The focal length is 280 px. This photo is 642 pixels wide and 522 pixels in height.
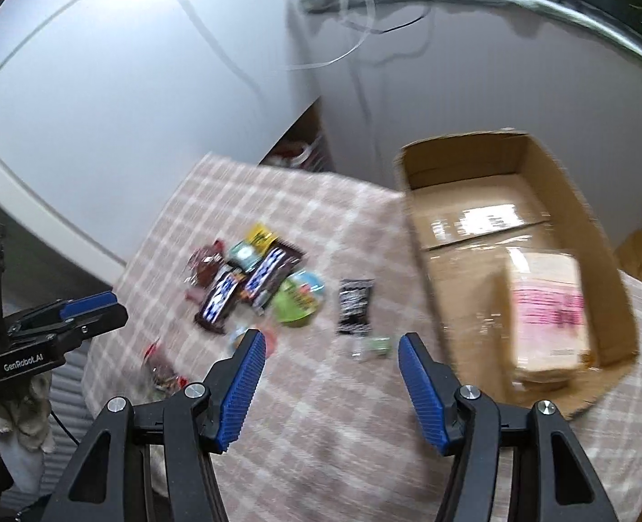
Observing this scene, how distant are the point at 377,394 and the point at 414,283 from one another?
0.346ft

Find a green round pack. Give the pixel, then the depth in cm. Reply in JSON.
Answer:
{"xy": [299, 299], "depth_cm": 25.1}

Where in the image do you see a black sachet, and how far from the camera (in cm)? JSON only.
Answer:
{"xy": [354, 306], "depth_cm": 24.4}

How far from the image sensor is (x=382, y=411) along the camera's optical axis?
0.203 metres

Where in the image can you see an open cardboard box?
[609,269]

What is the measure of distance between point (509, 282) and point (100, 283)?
1.746 feet

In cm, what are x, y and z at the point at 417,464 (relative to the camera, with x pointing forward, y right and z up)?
(17.3, 7.7, -16.5)

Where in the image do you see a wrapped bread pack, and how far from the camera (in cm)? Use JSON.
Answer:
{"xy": [548, 315], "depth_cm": 15.9}

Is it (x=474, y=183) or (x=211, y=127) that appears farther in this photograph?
(x=211, y=127)

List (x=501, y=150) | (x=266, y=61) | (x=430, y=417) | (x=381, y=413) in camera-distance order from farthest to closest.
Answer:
(x=266, y=61)
(x=501, y=150)
(x=381, y=413)
(x=430, y=417)

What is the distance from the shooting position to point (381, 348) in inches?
9.00

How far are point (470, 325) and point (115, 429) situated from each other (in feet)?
0.804

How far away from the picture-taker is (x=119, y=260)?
0.372 metres

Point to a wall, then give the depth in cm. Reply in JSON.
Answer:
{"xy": [192, 92], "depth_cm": 37.9}

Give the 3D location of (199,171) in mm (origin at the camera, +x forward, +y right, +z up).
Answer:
(417, -202, 148)

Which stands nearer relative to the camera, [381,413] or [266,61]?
[381,413]

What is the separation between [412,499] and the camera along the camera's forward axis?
0.513 ft

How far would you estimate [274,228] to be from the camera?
319 mm

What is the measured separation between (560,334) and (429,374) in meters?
0.164

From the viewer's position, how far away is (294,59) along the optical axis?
0.543m

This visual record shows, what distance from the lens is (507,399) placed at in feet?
0.559

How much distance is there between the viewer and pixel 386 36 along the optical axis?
43.4cm
